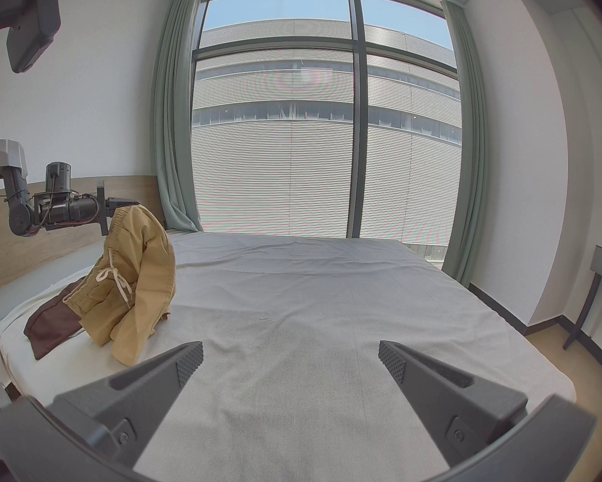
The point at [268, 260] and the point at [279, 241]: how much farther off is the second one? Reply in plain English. The point at [279, 241] is farther by 34 cm.
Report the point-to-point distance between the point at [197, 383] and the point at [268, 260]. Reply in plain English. Close to 68 cm.
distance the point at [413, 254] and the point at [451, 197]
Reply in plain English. Just about 78 cm.
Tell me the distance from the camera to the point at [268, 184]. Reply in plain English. It's roughly 148 cm from the lens.
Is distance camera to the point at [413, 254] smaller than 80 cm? No
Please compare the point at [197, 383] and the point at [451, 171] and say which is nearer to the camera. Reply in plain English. The point at [197, 383] is the nearer one.
